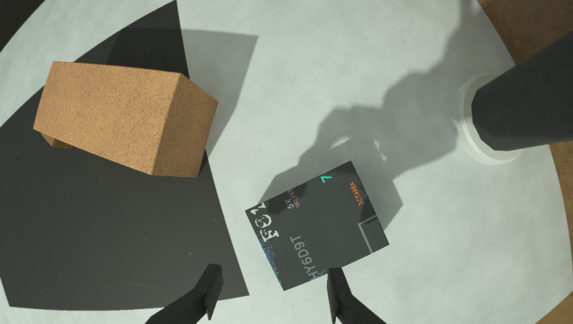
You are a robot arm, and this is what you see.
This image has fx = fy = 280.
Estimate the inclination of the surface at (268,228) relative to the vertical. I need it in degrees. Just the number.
90
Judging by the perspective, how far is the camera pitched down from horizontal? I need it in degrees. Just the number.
82
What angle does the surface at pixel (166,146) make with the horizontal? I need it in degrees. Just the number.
90
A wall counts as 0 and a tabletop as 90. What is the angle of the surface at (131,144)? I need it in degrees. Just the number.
90
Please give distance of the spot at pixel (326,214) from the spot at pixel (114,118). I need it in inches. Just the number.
7.2
